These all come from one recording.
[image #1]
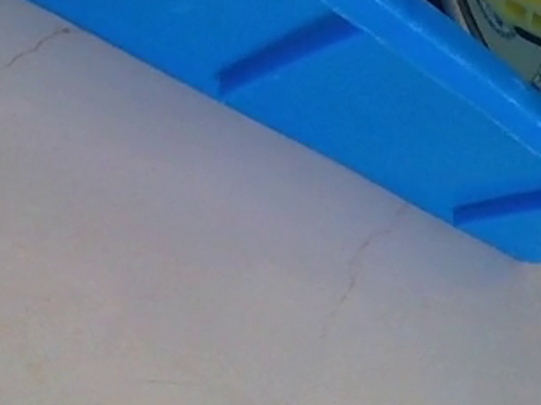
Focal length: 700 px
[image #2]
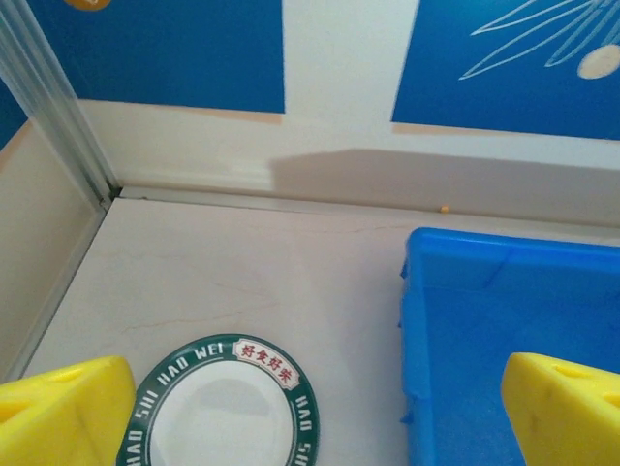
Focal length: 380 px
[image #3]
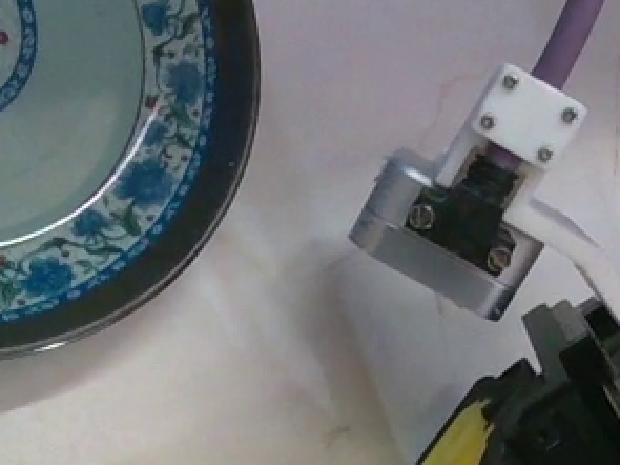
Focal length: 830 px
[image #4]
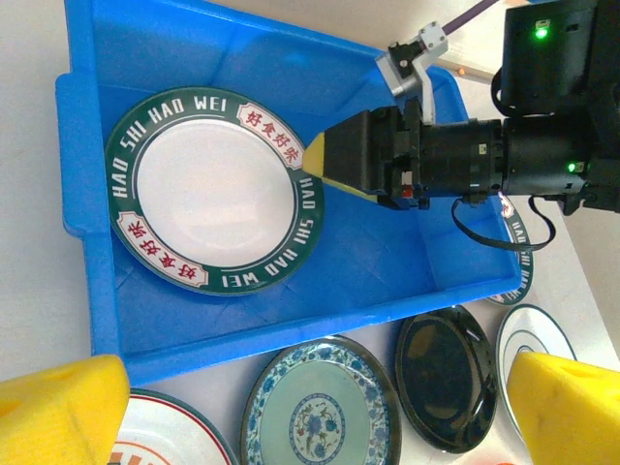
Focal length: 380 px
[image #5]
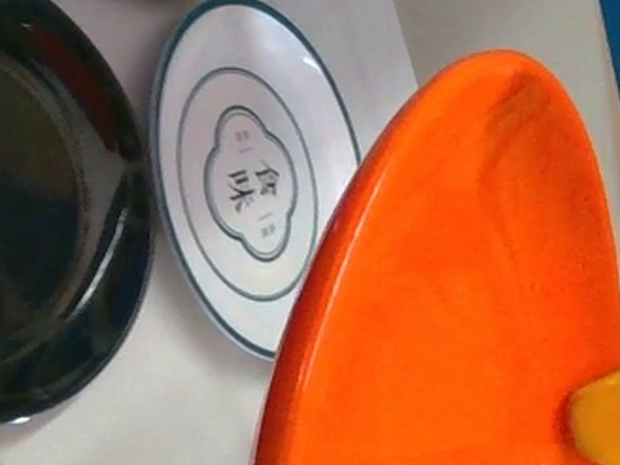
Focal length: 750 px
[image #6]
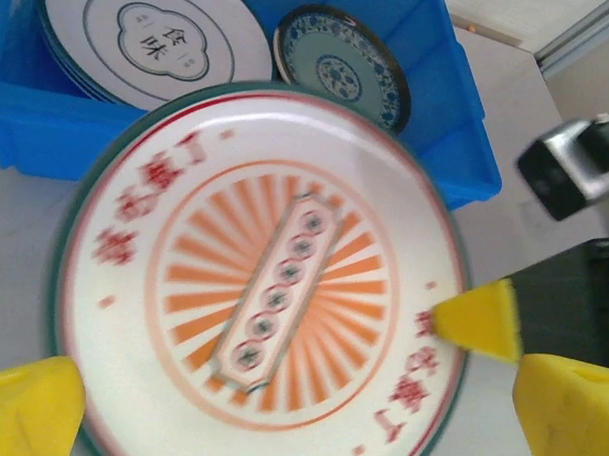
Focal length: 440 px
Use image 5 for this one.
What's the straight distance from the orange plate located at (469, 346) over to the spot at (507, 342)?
Roughly 1.4 cm.

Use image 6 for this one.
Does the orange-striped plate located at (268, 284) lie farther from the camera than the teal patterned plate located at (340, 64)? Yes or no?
No.

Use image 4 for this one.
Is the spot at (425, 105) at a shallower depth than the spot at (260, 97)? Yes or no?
Yes.

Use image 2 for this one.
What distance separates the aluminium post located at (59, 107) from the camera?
Estimated at 44.3 cm.

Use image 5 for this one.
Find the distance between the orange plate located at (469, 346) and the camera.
15.2 cm, roughly.

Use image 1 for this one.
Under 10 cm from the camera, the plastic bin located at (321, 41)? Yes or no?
No.

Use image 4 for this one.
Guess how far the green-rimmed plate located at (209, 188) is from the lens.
30.3 cm, roughly.

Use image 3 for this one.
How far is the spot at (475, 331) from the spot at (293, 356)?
Approximately 7.6 cm.

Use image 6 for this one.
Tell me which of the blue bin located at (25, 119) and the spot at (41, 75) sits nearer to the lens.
The blue bin located at (25, 119) is closer.

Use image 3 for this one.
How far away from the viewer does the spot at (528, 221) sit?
It's about 17.3 cm away.

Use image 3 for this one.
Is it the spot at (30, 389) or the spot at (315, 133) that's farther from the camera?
I think the spot at (315, 133).

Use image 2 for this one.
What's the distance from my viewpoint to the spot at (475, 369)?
It's about 39.3 cm away.

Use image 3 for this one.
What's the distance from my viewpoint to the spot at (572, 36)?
It's about 18.6 cm away.

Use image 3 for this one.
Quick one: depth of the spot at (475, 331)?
Estimated at 27.2 cm.

